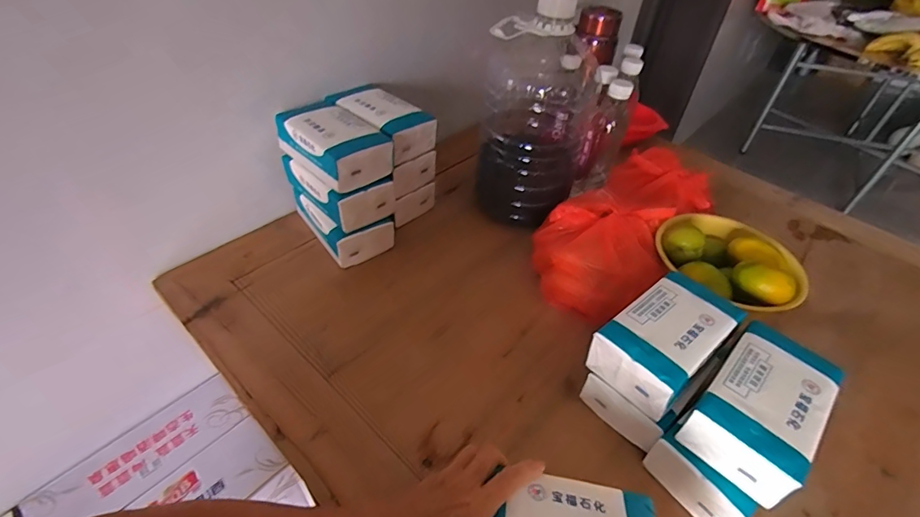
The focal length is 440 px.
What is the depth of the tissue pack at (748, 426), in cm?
42.6
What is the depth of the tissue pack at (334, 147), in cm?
61.8
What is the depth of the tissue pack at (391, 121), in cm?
67.3
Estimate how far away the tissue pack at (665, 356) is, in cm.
47.8
